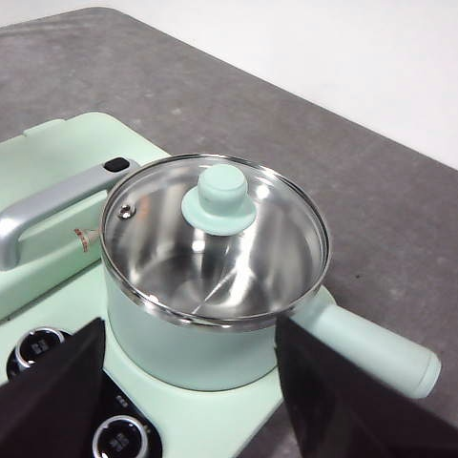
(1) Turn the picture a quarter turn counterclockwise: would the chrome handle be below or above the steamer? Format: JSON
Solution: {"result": "below"}
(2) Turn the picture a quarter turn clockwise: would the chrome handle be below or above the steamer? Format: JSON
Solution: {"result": "above"}
